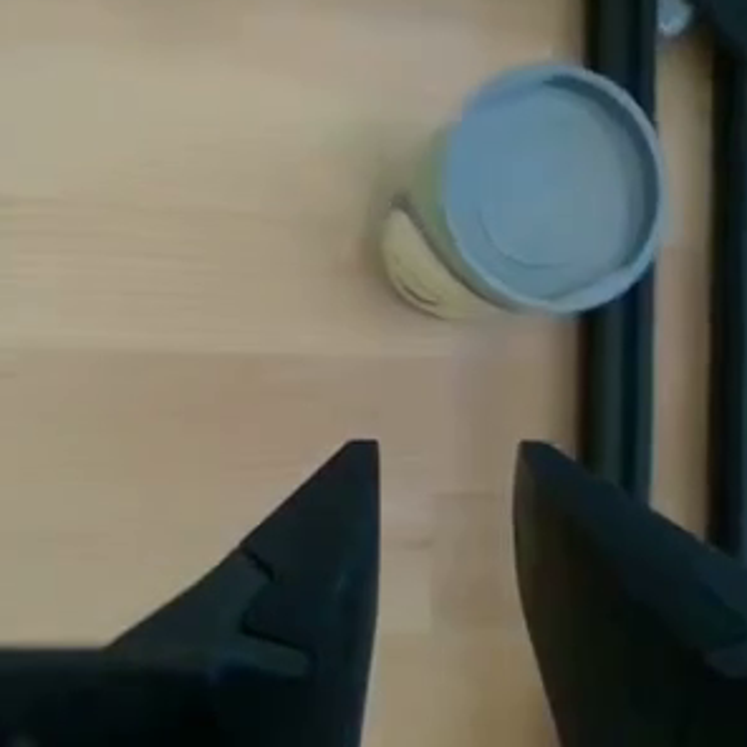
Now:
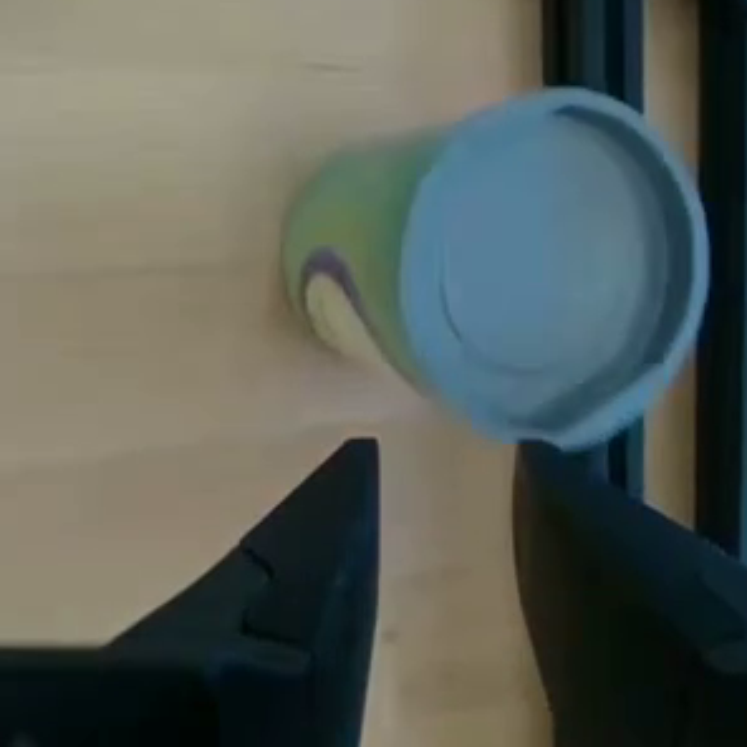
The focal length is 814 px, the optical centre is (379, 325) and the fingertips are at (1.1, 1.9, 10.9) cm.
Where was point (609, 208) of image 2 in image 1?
[599, 158]
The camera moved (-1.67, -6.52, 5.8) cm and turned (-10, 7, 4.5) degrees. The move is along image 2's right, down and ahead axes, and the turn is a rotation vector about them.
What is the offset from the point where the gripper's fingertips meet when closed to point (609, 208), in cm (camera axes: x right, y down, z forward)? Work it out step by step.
In image 1: (599, 158)
Lens distortion: small
Corrected for the turn = (599, 158) rotated by (10, -7, -4.5) degrees = (484, -5)
Disparity in y = -5 - 208 = -213 px
Pixels from centre = -5 - 325 = -330 px
Depth = (focal length * move down - pixels from centre * move ahead) / disparity = (814 * (-6.52) - (-330) * 5.8) / (-213) = (-5307.28 - (-1914)) / (-213) = -3393.28 / (-213) = 15.9 cm
Right of the camera = (x - centre x) * depth / focal length = (609 - 379) * 15.9 / 814 = 4.5 cm
Down from the camera = (y - centre y) * depth / focal length = (208 - 325) * 15.9 / 814 = -2.3 cm
Offset = (right, down, depth) - fingertips = (4.5, -2.3, 15.9) - (1.1, 1.9, 10.9) = (3.4, -4.2, 5.0) cm
Would closing now pinch that exact spot? no
